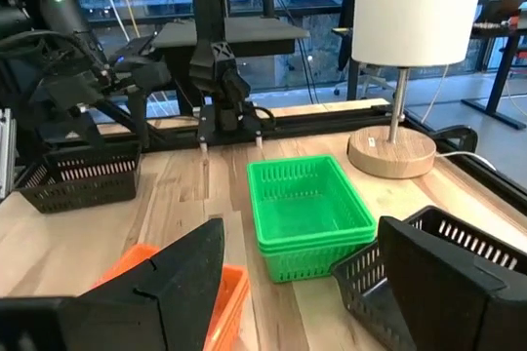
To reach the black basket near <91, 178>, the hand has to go left.
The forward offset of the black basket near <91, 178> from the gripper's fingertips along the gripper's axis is 310 mm.
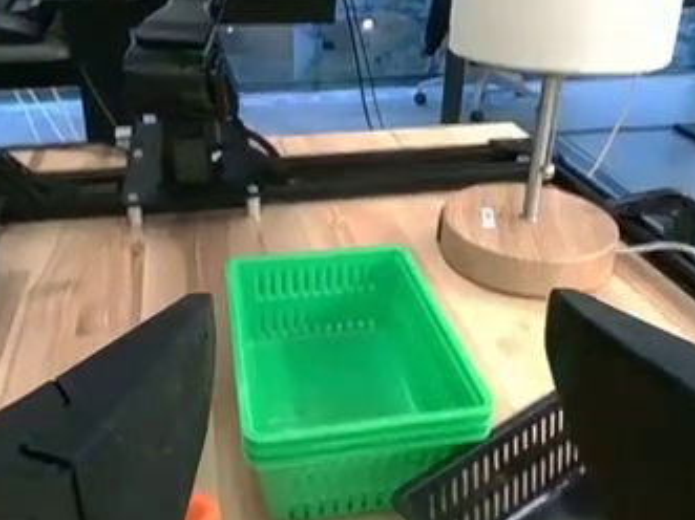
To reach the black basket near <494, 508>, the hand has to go right.
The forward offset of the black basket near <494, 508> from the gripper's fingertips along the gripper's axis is 153 mm.
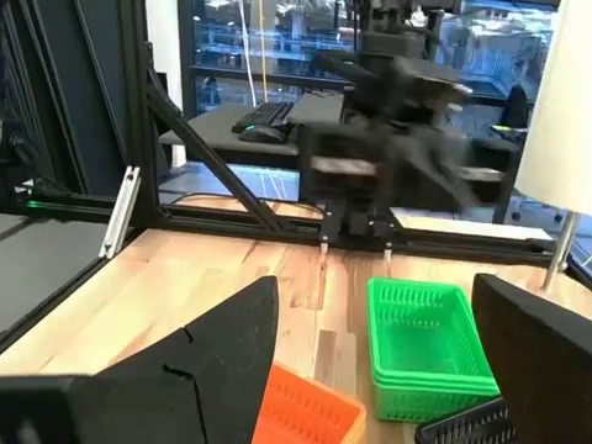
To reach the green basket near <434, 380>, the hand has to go right.
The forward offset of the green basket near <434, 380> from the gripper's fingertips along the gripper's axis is 170 mm.
